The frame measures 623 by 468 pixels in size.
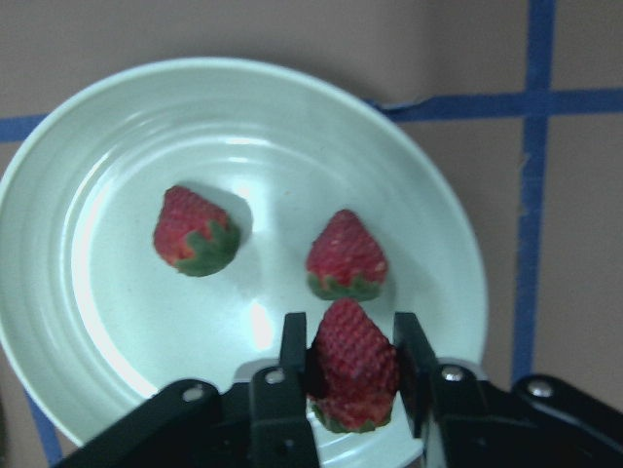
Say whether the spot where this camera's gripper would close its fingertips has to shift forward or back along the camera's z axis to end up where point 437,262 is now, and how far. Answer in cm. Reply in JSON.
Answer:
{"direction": "forward", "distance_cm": 2.4}

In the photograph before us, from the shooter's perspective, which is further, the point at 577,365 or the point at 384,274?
the point at 577,365

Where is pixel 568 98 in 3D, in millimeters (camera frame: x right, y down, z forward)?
(96, -51, 175)

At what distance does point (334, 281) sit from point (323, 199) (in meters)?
0.036

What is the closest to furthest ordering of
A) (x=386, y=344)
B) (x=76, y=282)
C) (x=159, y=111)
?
(x=386, y=344)
(x=159, y=111)
(x=76, y=282)

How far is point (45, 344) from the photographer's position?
0.655 ft

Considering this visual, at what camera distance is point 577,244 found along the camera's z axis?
0.628 ft

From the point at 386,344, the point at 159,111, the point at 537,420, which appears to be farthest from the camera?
the point at 159,111

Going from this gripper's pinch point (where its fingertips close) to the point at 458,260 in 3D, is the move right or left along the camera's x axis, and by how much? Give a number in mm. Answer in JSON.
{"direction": "right", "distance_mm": 43}

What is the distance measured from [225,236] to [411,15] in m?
0.108

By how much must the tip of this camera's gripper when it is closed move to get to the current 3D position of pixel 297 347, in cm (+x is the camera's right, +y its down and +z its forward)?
(-1.8, -0.6, -2.9)

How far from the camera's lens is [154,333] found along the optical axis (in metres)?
0.207

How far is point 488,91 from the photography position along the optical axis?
0.175 m

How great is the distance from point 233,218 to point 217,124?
39mm

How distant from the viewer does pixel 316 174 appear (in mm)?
181

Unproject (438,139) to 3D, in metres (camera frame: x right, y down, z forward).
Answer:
(0.047, -0.037, 0.181)

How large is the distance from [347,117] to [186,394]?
10.5 centimetres

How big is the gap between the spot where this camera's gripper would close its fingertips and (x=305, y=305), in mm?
45

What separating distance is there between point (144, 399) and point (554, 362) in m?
0.192

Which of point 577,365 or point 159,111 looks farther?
point 577,365

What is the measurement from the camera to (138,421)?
9.6 centimetres

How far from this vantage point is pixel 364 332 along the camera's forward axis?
14.6 cm

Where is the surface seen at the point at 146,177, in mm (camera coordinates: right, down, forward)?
(-71, -22, 186)

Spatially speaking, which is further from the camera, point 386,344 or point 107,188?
point 107,188

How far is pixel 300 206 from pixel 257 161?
2.5 cm

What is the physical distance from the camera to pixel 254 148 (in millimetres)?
180

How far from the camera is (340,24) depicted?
17.1 cm
